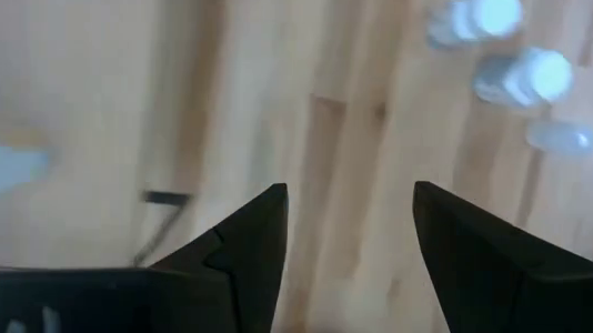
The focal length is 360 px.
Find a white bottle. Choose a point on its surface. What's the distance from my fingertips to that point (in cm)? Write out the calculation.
Where the fingertips would meet: pixel (350, 200), depth ≈ 11.0 cm
White bottle: pixel (481, 17), depth ≈ 29.0 cm
Forward = object depth − fingertip depth = 29.0 − 11.0 = 18.0 cm
Right of the fingertips ≈ 12.3 cm
Down from the fingertips ≈ -11.7 cm
Distance = √(forward² + right² + down²) = √(18.0² + 12.3² + (-11.7)²) = 24.7 cm
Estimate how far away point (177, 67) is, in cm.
33.8
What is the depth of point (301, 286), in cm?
38.1
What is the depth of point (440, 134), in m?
0.385
